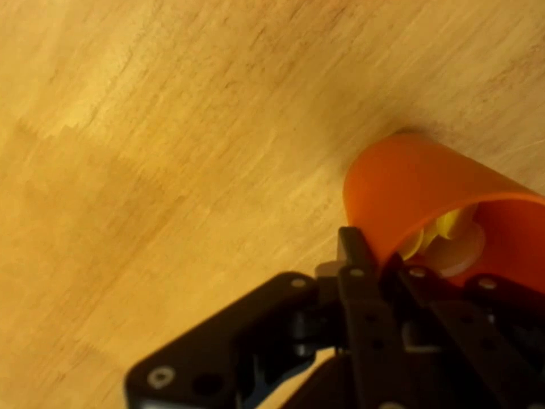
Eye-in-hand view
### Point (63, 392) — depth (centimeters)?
34.1 cm

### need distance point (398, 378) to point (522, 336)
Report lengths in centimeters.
5.4 cm

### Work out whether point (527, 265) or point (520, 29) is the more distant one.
Point (520, 29)

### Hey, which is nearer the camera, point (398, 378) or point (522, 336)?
Point (398, 378)

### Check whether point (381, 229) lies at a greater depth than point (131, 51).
No

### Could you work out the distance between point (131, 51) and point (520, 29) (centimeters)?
18.7 cm

